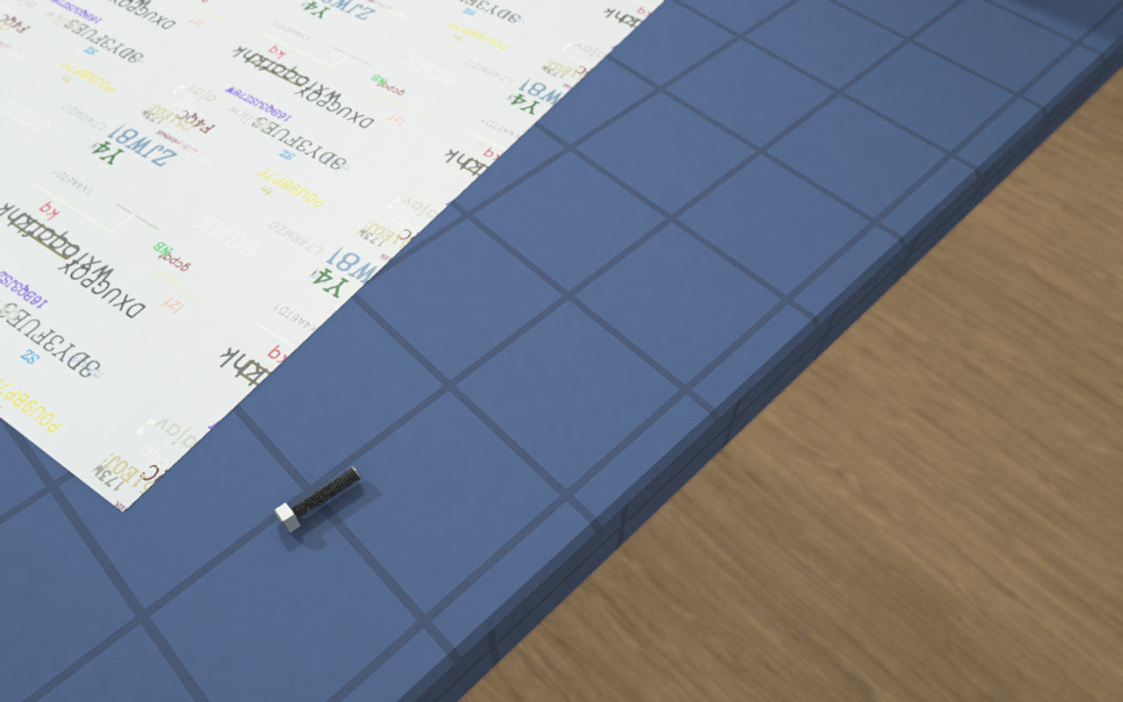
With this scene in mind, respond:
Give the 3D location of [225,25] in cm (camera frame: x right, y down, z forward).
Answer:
(-12.1, -11.7, 31.0)

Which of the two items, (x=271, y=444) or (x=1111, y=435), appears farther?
(x=1111, y=435)

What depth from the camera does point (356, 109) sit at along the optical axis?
284mm

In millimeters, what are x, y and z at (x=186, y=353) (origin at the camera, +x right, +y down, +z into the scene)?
(-99, 1, 226)

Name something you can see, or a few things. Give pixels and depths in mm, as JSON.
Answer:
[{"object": "bolt", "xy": [315, 499], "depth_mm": 198}]

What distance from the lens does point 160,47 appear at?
302 mm

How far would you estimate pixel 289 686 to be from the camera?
7.01 inches

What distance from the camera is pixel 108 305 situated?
235 millimetres

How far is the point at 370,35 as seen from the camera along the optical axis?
308 mm

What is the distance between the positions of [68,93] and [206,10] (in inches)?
2.33

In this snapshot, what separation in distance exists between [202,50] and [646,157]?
162 millimetres

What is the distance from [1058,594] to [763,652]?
39.0 centimetres

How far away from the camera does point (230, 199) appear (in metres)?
0.26

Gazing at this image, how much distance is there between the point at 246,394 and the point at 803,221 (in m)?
0.17

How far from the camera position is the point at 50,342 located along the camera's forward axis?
228 millimetres

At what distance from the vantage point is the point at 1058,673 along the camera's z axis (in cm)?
103.1

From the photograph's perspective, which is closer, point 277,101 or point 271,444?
point 271,444
